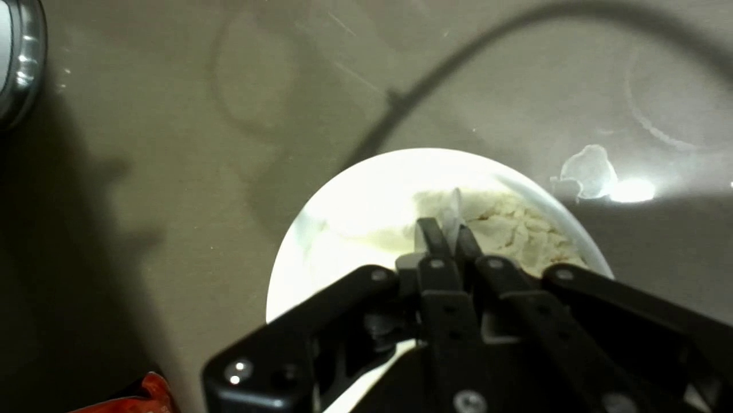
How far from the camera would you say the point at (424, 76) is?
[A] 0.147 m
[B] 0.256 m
B
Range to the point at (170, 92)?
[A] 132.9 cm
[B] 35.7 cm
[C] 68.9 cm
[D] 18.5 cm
B
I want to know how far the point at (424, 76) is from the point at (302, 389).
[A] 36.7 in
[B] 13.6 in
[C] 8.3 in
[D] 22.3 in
C
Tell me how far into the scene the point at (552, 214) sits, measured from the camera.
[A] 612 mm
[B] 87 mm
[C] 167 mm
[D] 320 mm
C
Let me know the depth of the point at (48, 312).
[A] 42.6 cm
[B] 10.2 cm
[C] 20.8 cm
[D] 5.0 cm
A
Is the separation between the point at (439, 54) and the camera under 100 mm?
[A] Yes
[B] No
B
